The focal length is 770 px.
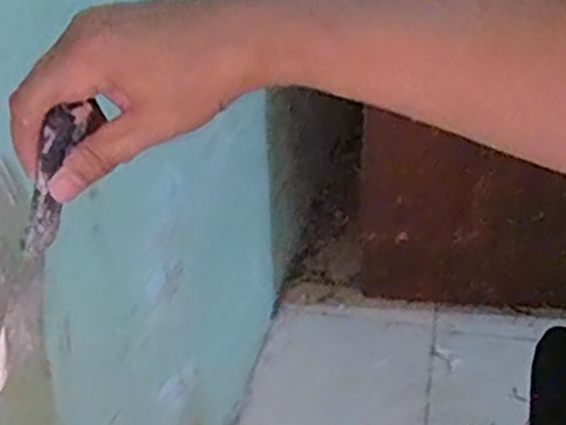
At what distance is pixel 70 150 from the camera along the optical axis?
1.328 feet

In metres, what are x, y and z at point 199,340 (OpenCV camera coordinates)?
(-0.094, 0.144, 0.868)

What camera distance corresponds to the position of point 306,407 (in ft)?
3.387

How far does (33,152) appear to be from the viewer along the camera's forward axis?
406 mm

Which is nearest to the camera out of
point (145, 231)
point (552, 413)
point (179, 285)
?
point (552, 413)

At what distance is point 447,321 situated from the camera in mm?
1176

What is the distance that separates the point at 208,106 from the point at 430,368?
31.90 inches

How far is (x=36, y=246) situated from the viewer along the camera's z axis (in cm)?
43.7

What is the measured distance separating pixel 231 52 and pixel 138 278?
0.364 metres

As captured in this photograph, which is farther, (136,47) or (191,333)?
(191,333)

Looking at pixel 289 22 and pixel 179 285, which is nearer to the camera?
pixel 289 22

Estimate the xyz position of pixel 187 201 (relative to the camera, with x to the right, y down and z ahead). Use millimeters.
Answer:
(-98, -11, 798)

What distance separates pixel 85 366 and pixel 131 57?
317mm

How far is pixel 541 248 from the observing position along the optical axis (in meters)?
1.168

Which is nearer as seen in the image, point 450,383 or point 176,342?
point 176,342

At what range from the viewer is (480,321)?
46.31 inches

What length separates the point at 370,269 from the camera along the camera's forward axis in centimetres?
129.2

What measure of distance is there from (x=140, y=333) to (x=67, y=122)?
356 millimetres

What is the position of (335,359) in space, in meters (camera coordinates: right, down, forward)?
(0.077, 0.216, 1.117)

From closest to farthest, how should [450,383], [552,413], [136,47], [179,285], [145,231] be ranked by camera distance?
1. [136,47]
2. [552,413]
3. [145,231]
4. [179,285]
5. [450,383]

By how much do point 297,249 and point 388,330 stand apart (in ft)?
0.777

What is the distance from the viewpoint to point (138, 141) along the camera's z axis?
404mm

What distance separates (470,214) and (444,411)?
30.9cm
